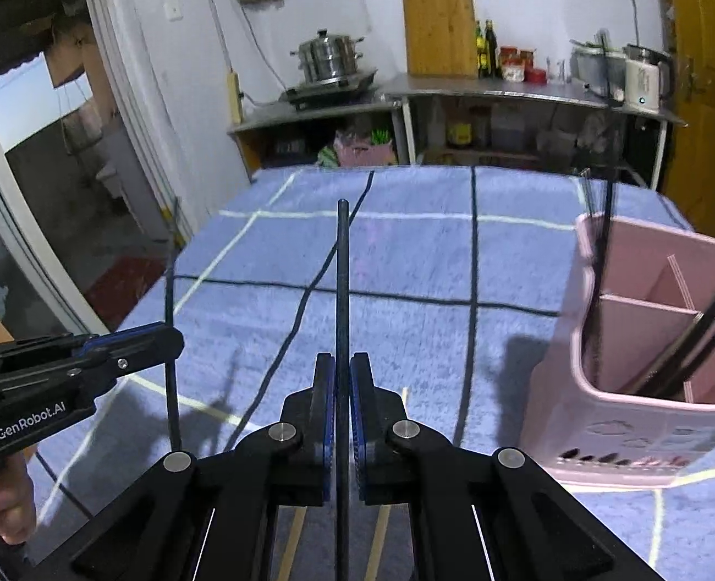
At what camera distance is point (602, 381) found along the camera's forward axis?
154 mm

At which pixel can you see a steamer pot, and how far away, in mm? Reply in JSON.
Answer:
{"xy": [333, 56], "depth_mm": 1089}

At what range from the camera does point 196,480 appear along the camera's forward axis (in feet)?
0.208

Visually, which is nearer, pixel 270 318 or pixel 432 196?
pixel 270 318

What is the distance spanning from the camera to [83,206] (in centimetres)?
255.8

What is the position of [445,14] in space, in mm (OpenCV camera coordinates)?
(391, -1146, 1035)

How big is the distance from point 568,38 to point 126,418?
1.795 metres

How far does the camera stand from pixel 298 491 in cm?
6.7

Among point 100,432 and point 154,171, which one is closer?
point 100,432

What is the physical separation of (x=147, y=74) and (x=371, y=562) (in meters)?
1.372

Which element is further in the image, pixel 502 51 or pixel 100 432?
pixel 502 51

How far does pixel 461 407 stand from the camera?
0.229 m

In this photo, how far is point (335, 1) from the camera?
1.140 metres

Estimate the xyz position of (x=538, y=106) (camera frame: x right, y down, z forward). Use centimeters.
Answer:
(79.0, -77.4, 114.3)

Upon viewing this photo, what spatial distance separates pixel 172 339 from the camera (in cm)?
15.5

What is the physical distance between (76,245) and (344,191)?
3230mm

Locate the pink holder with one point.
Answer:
[671, 350]

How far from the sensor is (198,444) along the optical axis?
0.236m

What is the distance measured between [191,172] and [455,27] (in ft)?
4.072
